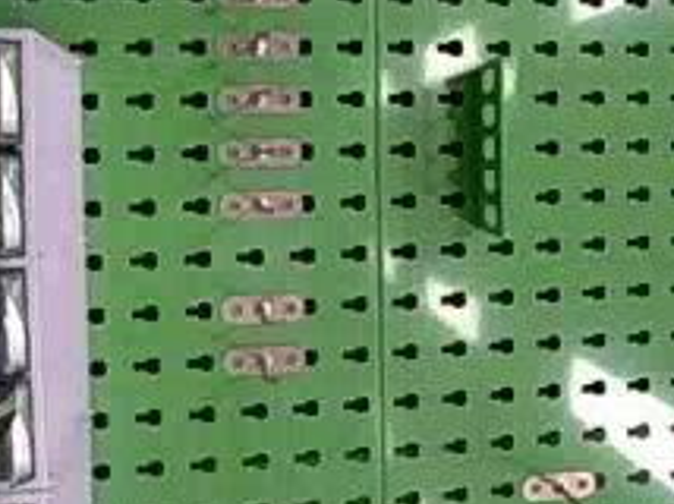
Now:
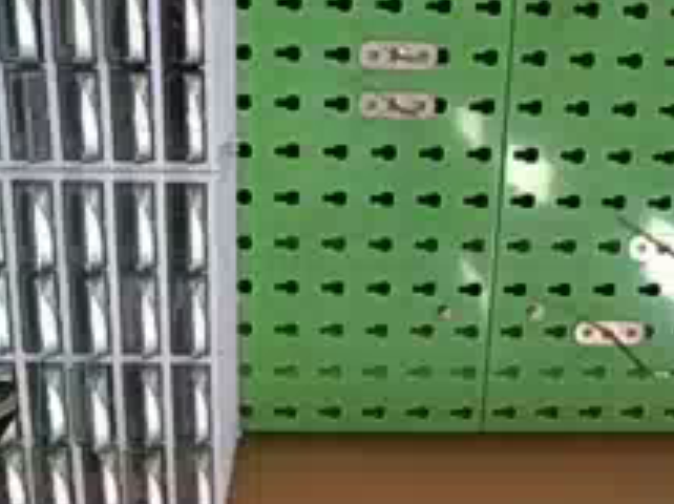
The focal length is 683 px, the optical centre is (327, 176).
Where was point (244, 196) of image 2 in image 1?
[101, 472]
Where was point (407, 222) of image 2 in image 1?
[285, 484]
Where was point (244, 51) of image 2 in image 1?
[96, 315]
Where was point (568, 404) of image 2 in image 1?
out of view
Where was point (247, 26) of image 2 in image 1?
[99, 288]
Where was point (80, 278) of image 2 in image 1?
out of view
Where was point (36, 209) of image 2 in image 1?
out of view
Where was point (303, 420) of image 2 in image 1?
out of view
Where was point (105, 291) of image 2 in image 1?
out of view
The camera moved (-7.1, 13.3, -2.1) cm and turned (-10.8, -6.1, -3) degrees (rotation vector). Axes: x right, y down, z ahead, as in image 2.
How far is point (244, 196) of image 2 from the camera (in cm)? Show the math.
In image 1: (101, 472)
Lens distortion: small
Corrected for the turn = (101, 472) rotated by (10.8, 6.1, 3) degrees = (179, 314)
Shift in y = 314 - 196 = 118 px
Pixels from centre = 314 - 176 = 138 px
Depth = (focal length * move down - pixels from centre * move ahead) / shift = (683 * 13.3 - 138 * (-2.1)) / 118 = (9083.9 - (-289.8)) / 118 = 9373.7 / 118 = 79.4 cm
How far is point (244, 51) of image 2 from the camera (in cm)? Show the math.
In image 1: (96, 315)
Lens distortion: small
Corrected for the turn = (96, 315) rotated by (10.8, 6.1, 3) degrees = (175, 172)
Shift in y = 172 - 51 = 121 px
Pixels from centre = 172 - 176 = -4 px
Depth = (focal length * move down - pixels from centre * move ahead) / shift = (683 * 13.3 - (-4) * (-2.1)) / 121 = (9083.9 - 8.4) / 121 = 9075.5 / 121 = 75.0 cm
